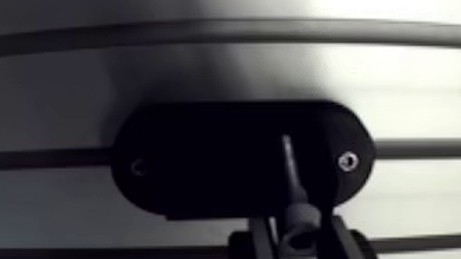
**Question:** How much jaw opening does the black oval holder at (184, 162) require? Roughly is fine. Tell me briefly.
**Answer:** Somewhere near 5 cm.

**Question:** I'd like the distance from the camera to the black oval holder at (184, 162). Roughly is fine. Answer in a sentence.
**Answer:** I'd say 20 cm.

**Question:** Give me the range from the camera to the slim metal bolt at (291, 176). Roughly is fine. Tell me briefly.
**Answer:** Somewhere near 18 cm.

